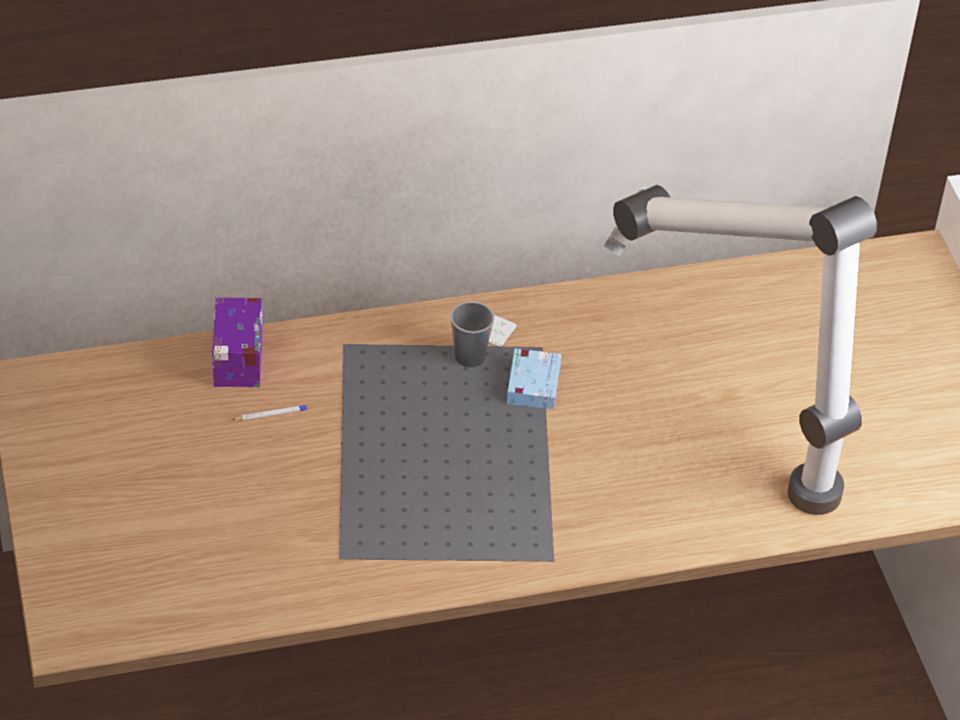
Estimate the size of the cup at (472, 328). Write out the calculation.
True span ~ 9.7 cm
Edges: (472, 301), (472, 366)
Span in pixels = 366 - 301 = 65 px
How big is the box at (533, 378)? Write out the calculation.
True span ~ 7.0 cm
Edges: (510, 376), (557, 381)
Span in pixels = sqrt((557 - 510)**2 + (381 - 376)**2) = 47 px
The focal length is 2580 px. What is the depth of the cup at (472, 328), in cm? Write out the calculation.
Depth = focal length * true span / span in pixels = 2580 * 9.7 / 65 = 385.0 cm
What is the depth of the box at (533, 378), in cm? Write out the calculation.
Depth = focal length * true span / span in pixels = 2580 * 7.0 / 47 = 384.3 cm
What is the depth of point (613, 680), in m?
4.442
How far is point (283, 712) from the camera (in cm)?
436.5
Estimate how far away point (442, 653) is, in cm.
446.5
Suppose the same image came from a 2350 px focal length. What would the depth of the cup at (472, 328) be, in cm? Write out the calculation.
Depth = focal length * true span / span in pixels = 2350 * 9.7 / 65 = 350.7 cm
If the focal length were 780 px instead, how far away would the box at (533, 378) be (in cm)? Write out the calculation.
Depth = focal length * true span / span in pixels = 780 * 7.0 / 47 = 116.2 cm
